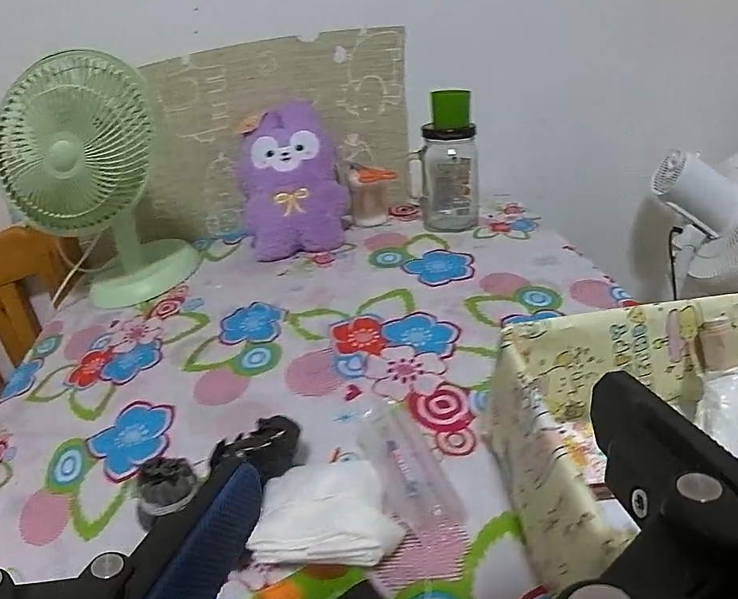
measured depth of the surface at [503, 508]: 27.1 centimeters.
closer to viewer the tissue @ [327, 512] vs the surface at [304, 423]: The tissue @ [327, 512].
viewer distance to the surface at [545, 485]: 19.2 centimeters.
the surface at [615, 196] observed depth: 81.3 centimeters.
